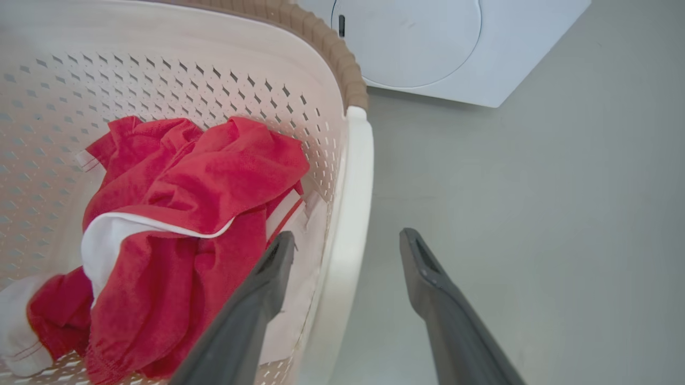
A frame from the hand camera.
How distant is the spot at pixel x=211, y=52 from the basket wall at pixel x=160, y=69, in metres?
roughly 0.048 m
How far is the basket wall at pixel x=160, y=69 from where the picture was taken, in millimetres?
Roughly 179 mm from the viewpoint.
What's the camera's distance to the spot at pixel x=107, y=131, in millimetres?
It's about 232 mm away.
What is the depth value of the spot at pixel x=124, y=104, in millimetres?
Close to 210 mm.
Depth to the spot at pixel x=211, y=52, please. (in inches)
Maybe 6.4 in.
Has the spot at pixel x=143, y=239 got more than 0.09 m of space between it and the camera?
yes
